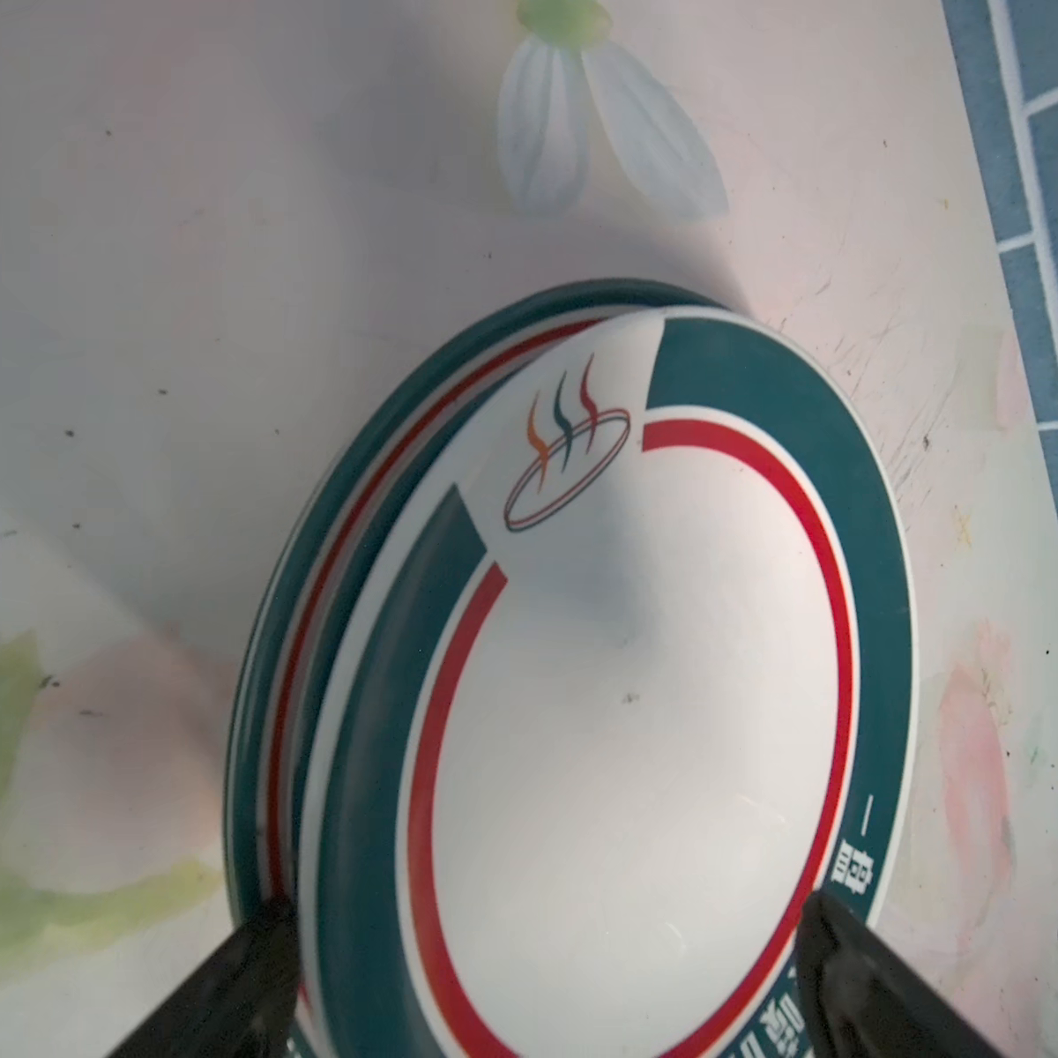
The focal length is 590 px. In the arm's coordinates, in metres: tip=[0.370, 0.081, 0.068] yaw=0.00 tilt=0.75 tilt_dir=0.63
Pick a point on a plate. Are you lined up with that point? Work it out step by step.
Plate: at (609, 733)
Spot straight below the gripper: (409, 787)
Error right in the picture ≈ 0.038 m
Error up in the picture ≈ 0.012 m
Picture right, in the arm's axes = (cos(yaw), sin(yaw)) = (cos(0.00), sin(0.00)) = (1.000, 0.000)
Picture up, in the arm's axes = (-sin(yaw), cos(yaw)) = (0.000, 1.000)
Move = error right × picture right + error up × picture up = 0.038 × (1.000, 0.000) + 0.012 × (0.000, 1.000) = (0.038, 0.012) m
Goal = tip + move = (0.370, 0.081) + (0.038, 0.012) = (0.408, 0.093) m
Length of the move = √(0.038² + 0.012²) = 0.040 m
Lined up (within 0.02 m)? 0.040 ≥ 0.02, so no
